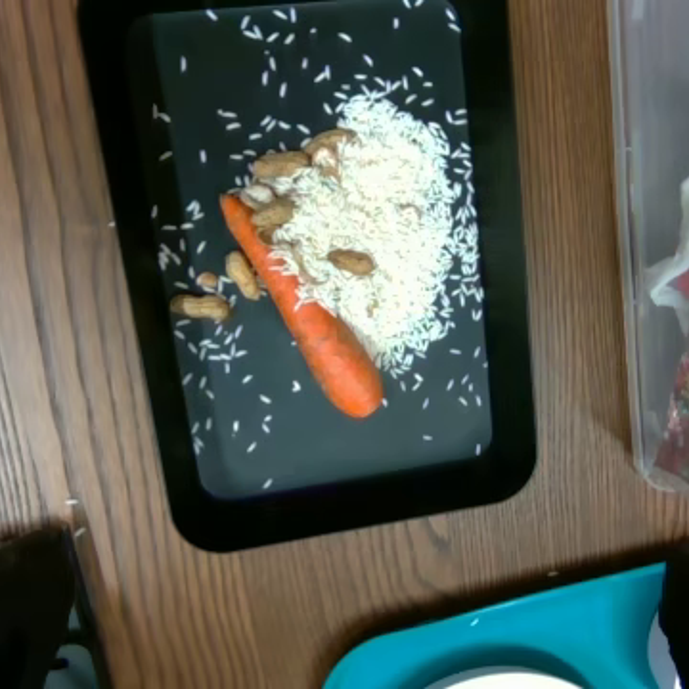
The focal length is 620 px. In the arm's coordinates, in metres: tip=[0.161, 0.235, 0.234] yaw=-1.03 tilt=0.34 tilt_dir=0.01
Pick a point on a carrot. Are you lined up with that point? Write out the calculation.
Carrot: pixel (335, 355)
Where the gripper would land: (286, 337)
Gap right in the image: about 0.022 m
Gap up in the image: about -0.005 m
Image right, in the arm's axes = (cos(yaw), sin(yaw)) = (cos(-1.03), sin(-1.03)) = (0.515, -0.857)
Image up, in the arm's axes = (-sin(yaw), cos(yaw)) = (0.857, 0.515)
Move = gap right * image right + gap up * image up = 0.022 * (0.515, -0.857) + (-0.005) * (0.857, 0.515) = (0.007, -0.021) m
Target = tip + move = (0.161, 0.235) + (0.007, -0.021) = (0.168, 0.214) m
Length of the move = sqrt(0.007^2 + (-0.021)^2) = 0.022 m
Lined up (within 0.02 m)? 0.022 >= 0.02, so no
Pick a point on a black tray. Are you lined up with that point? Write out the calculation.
Black tray: pixel (339, 475)
Where the gripper would land: (286, 337)
Gap right in the image: about 0.028 m
Gap up in the image: about -0.079 m
Image right, in the arm's axes = (cos(yaw), sin(yaw)) = (cos(-1.03), sin(-1.03)) = (0.515, -0.857)
Image up, in the arm's axes = (-sin(yaw), cos(yaw)) = (0.857, 0.515)
Move = gap right * image right + gap up * image up = 0.028 * (0.515, -0.857) + (-0.079) * (0.857, 0.515) = (-0.053, -0.065) m
Target = tip + move = (0.161, 0.235) + (-0.053, -0.065) = (0.108, 0.170) m
Length of the move = sqrt((-0.053)^2 + (-0.065)^2) = 0.084 m
Lined up (within 0.02 m)? 0.084 >= 0.02, so no
